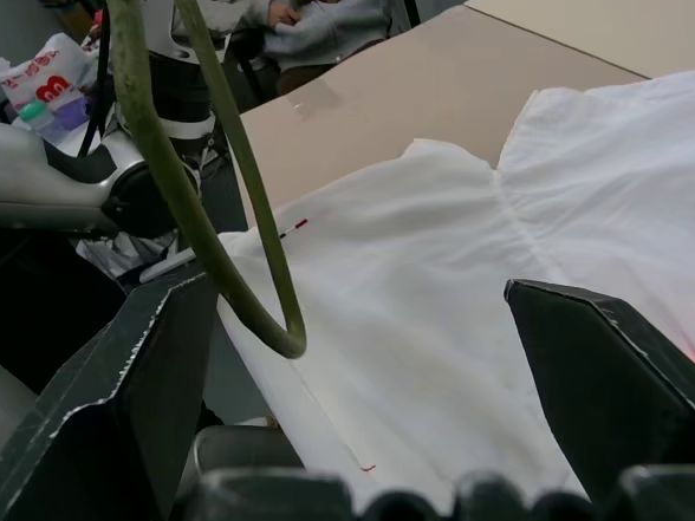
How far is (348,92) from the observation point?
59.7 centimetres

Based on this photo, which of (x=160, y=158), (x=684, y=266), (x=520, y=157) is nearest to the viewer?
(x=160, y=158)

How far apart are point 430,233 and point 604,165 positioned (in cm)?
12.6

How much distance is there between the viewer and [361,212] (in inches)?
15.62

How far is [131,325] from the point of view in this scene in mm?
66

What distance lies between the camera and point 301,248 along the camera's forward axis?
396mm

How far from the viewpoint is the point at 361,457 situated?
261 mm

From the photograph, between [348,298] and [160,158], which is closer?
[160,158]

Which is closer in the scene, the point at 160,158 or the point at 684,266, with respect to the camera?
the point at 160,158

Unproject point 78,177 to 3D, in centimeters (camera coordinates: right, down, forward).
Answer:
(-17.9, -5.5, 30.4)

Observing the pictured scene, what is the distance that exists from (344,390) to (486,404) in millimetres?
85

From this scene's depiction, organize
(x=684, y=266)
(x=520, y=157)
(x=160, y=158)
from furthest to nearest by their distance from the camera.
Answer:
(x=520, y=157) > (x=684, y=266) > (x=160, y=158)

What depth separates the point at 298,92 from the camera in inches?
25.77

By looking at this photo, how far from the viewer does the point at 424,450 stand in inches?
10.03

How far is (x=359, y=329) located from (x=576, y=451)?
9.68 inches

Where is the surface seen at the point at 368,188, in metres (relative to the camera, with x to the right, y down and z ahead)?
(0.018, -0.063, 0.408)

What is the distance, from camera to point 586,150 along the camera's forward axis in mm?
339

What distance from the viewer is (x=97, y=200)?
12.07 inches

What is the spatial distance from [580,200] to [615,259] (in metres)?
0.05

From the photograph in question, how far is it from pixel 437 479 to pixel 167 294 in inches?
8.42

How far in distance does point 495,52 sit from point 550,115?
18.8cm

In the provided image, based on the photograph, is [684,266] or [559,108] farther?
[559,108]

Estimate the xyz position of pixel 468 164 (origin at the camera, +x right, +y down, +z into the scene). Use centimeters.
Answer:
(9.7, -7.7, 37.7)
